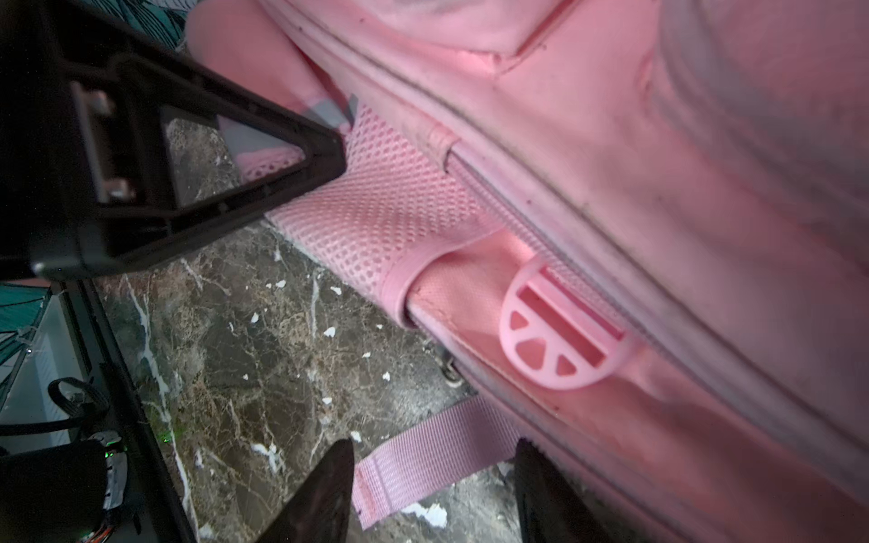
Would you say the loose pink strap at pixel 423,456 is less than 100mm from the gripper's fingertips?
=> Yes.
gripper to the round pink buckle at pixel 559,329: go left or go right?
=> right
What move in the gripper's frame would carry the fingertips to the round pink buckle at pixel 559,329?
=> 36mm to the right; 39mm up; 6mm forward.
